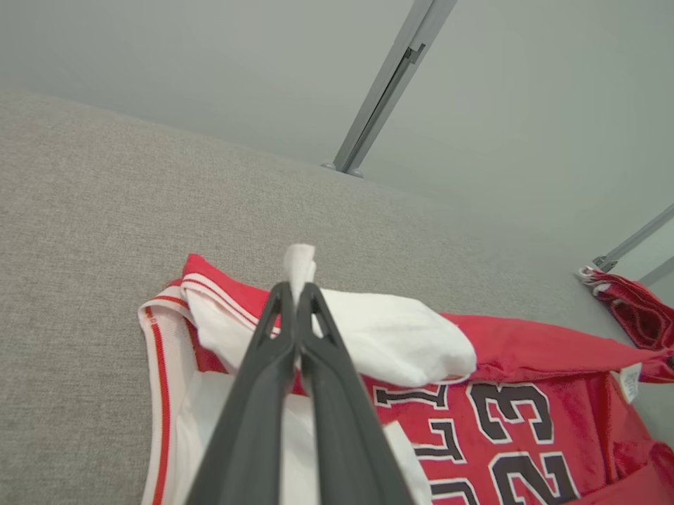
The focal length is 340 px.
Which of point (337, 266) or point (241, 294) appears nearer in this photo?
point (241, 294)

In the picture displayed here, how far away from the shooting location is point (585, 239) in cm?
115.3

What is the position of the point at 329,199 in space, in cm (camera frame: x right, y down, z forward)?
(-0.8, -5.6, 36.7)

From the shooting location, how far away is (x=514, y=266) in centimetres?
45.4

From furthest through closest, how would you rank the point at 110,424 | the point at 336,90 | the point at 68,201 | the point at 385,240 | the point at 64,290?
the point at 336,90
the point at 385,240
the point at 68,201
the point at 64,290
the point at 110,424

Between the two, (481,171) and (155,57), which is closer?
(155,57)

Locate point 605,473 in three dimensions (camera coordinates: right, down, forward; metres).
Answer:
(0.196, 0.161, 0.249)

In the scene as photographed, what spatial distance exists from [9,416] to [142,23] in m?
0.586

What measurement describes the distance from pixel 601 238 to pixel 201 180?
1.310 m

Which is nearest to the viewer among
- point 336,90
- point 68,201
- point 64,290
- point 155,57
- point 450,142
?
point 64,290

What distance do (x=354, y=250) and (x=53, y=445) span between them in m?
0.246

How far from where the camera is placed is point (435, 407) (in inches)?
9.03

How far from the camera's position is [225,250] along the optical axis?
0.245 metres

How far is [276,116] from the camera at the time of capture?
65.7 centimetres

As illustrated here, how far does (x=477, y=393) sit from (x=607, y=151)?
0.943 metres

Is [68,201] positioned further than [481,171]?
No

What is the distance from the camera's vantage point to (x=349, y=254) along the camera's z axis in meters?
0.307

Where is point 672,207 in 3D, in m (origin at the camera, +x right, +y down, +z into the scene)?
(1.030, -0.137, 1.104)

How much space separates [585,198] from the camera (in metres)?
1.013

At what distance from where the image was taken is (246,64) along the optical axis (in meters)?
0.581

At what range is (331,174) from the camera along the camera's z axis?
1.376 ft

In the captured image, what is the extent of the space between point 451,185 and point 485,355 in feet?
2.315

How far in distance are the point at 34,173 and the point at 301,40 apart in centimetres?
49.0
